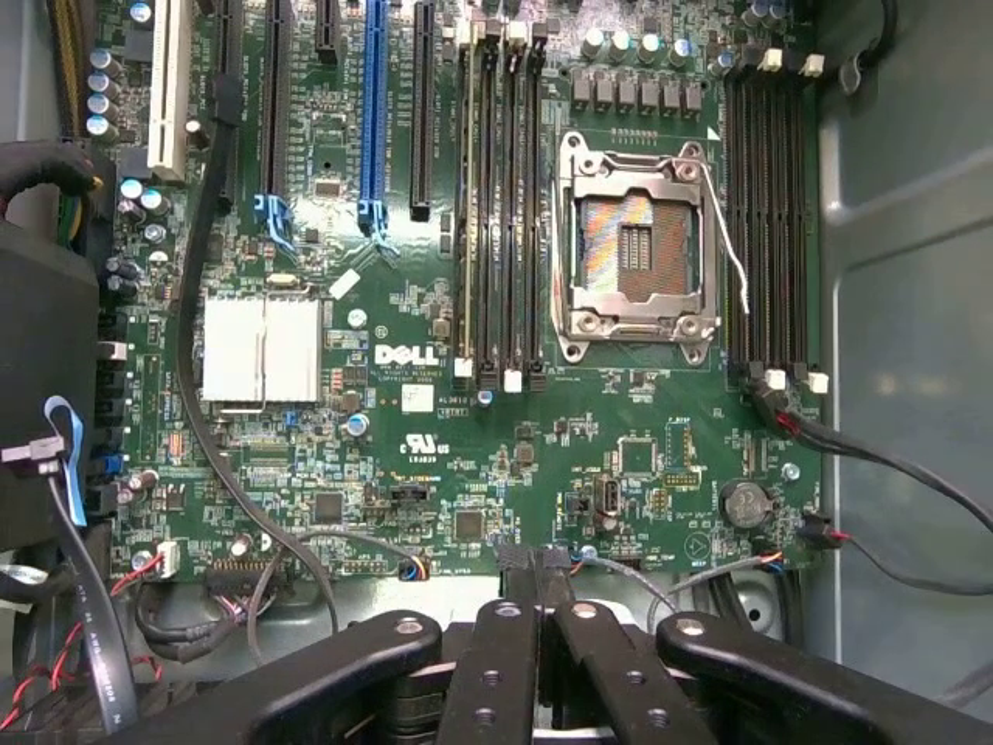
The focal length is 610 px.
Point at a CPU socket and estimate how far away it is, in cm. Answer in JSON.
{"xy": [632, 236], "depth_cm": 27.2}
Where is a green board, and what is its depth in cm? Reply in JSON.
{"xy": [640, 418], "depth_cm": 27.1}
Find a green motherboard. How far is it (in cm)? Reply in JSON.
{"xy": [429, 379], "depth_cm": 26.0}
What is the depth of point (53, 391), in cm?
19.6
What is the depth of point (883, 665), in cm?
24.6
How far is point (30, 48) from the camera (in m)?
0.222
